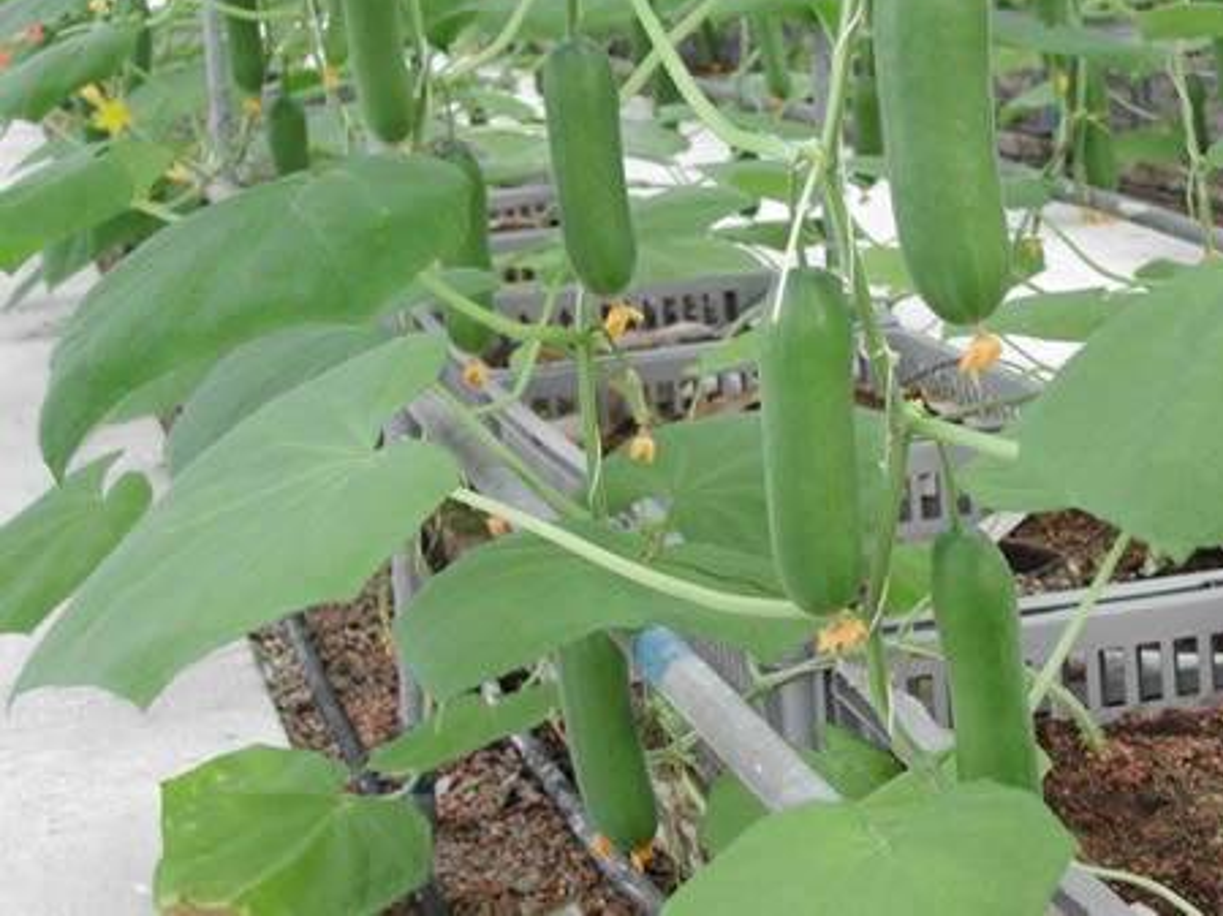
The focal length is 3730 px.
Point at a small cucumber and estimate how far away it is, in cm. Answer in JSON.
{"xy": [811, 444], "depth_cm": 139.6}
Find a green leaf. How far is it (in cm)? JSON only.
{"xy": [256, 528], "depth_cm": 152.2}
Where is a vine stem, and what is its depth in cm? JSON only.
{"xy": [631, 566], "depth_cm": 159.0}
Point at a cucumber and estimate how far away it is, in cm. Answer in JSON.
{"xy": [941, 120], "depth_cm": 139.6}
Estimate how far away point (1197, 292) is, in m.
1.399
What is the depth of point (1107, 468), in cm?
130.9
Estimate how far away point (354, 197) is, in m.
1.887
